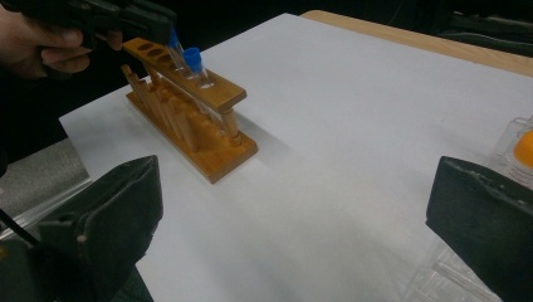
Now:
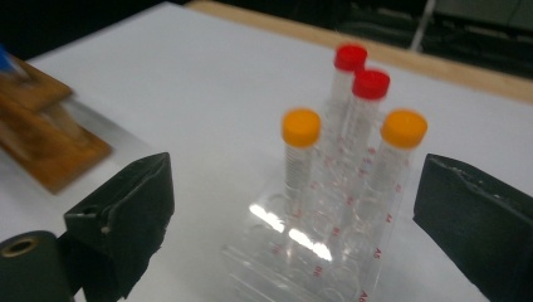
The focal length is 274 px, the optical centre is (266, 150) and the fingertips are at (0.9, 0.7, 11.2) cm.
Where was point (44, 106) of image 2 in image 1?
[223, 103]
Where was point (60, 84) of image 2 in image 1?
[233, 85]
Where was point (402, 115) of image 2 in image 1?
out of view
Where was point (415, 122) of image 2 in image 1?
out of view
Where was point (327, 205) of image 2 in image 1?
out of view
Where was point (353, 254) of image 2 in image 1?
out of view
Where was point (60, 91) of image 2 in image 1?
[234, 90]
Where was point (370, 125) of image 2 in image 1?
out of view
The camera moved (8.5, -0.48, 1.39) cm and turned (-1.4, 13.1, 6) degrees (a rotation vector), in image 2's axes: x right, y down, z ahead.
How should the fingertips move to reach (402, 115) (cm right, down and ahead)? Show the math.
Same point in image 1: out of view, so can't triangulate
Depth by eye: about 14.4 cm
Right of the camera = (x - centre x) * depth / focal length = (402 - 266) * 14.4 / 274 = 7.1 cm
Down from the camera = (y - centre y) * depth / focal length = (115 - 150) * 14.4 / 274 = -1.8 cm
Offset = (right, down, depth) - fingertips = (7.1, -1.8, 14.4) - (0.9, 0.7, 11.2) = (6.2, -2.5, 3.2) cm
Would closing now pinch that exact spot? no
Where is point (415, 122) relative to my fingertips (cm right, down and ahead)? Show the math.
Same point in image 1: out of view, so can't triangulate
Depth by eye: about 14.0 cm
Right of the camera = (x - centre x) * depth / focal length = (415 - 266) * 14.0 / 274 = 7.6 cm
Down from the camera = (y - centre y) * depth / focal length = (122 - 150) * 14.0 / 274 = -1.4 cm
Offset = (right, down, depth) - fingertips = (7.6, -1.4, 14.0) - (0.9, 0.7, 11.2) = (6.7, -2.1, 2.8) cm
Would closing now pinch that exact spot? no
